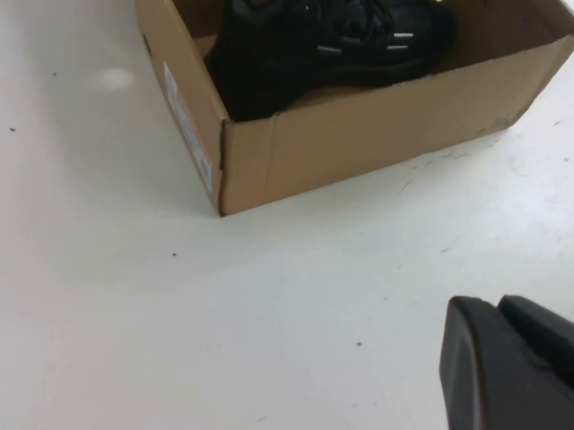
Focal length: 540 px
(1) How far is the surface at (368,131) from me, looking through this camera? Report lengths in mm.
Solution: 416 millimeters
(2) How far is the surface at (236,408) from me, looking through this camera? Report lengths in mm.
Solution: 380 millimeters
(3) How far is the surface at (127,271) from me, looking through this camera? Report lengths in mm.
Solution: 420 millimeters
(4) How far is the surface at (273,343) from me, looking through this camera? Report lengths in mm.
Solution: 406 millimeters
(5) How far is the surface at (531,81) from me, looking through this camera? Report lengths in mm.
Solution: 457 millimeters
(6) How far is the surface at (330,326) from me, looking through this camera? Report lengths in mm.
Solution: 418 millimeters
